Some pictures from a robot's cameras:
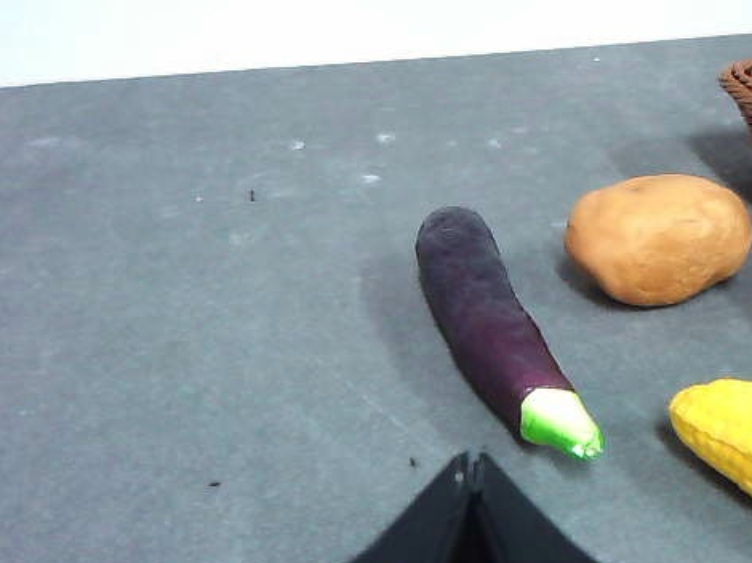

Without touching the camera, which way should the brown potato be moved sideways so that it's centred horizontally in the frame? Left.
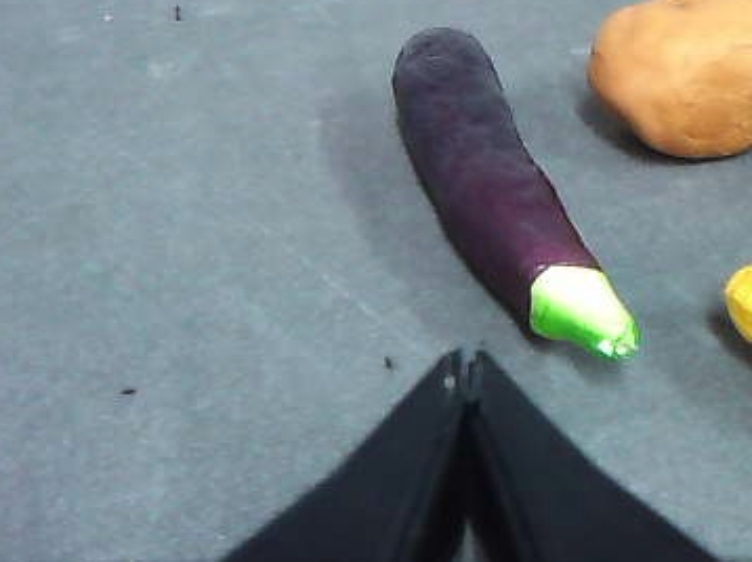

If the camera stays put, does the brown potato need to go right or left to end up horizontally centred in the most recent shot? Left.
